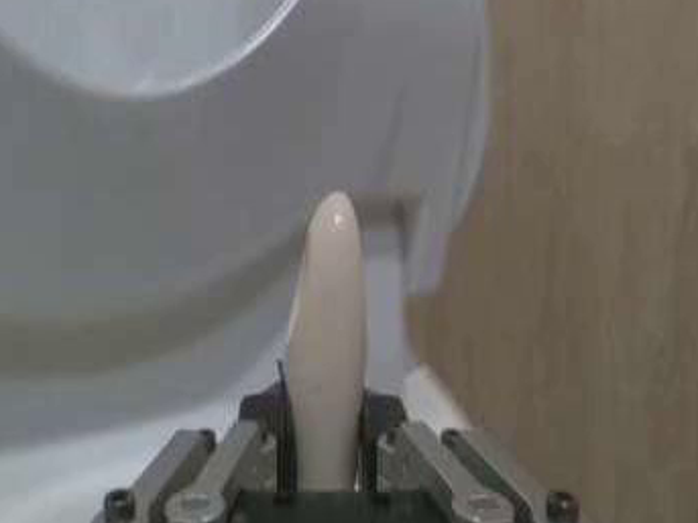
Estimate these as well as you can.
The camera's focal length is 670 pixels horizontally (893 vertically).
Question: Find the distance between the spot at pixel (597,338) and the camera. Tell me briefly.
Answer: Maybe 64.1 cm.

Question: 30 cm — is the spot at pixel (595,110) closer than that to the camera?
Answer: nope

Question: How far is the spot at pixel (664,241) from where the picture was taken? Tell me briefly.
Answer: Somewhere near 58.8 cm.

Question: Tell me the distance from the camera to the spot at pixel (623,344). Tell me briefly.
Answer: 62.3 cm or so.

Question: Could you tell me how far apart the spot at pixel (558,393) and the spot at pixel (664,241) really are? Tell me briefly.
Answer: ~15.5 cm

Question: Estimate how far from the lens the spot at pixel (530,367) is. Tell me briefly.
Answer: 69.8 cm or so.

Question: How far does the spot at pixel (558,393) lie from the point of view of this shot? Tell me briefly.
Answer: Somewhere near 67.6 cm.

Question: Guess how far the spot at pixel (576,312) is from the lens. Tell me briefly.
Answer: Maybe 65.5 cm.

